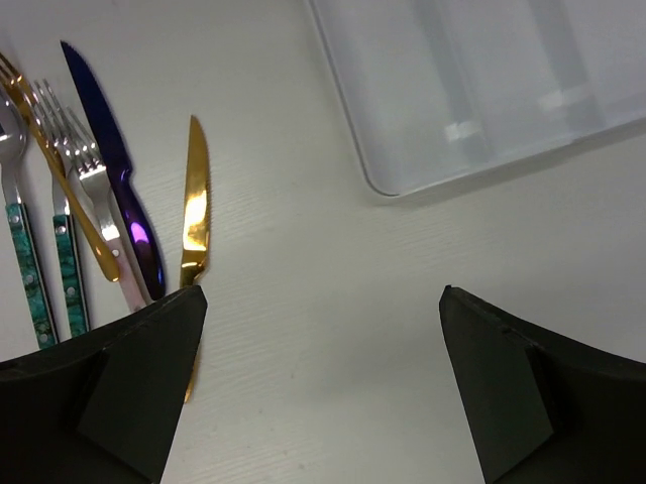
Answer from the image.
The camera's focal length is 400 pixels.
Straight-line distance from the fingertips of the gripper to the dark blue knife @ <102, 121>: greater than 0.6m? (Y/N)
N
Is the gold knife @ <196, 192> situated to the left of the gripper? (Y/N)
Y
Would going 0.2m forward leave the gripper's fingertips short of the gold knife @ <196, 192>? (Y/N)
N
